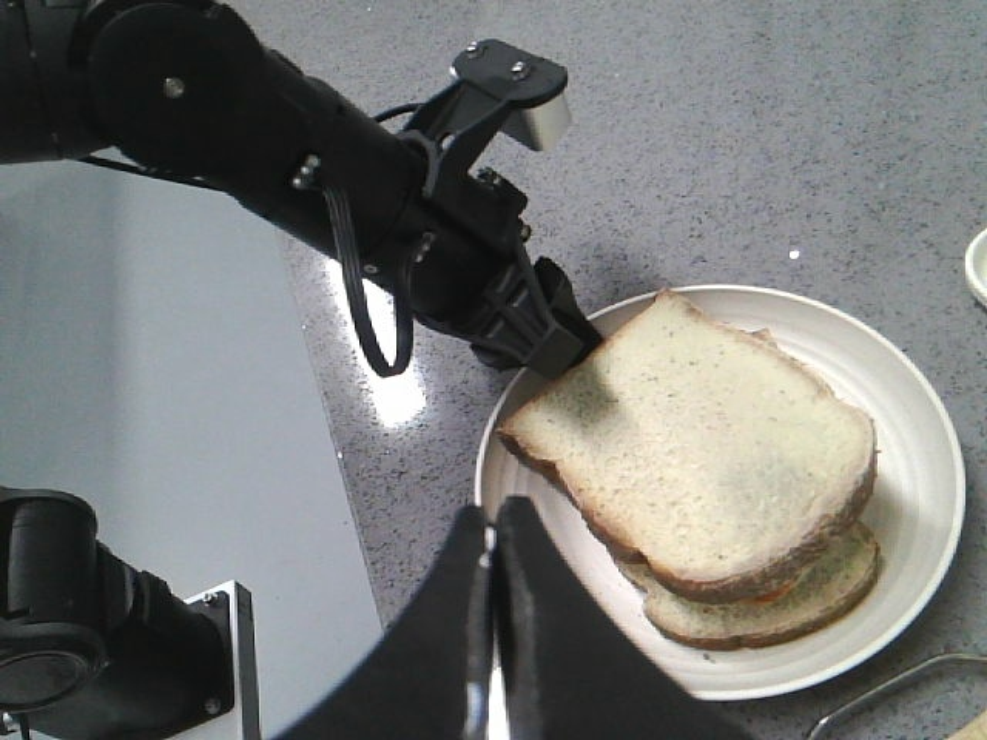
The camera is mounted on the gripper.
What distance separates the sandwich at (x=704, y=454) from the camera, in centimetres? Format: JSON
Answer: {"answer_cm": 30.0}
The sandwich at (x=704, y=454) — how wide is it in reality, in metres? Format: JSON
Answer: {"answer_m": 0.146}
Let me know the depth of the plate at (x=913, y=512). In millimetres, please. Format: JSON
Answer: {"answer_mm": 307}
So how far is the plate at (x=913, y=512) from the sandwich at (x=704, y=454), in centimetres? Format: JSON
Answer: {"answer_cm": 8.9}
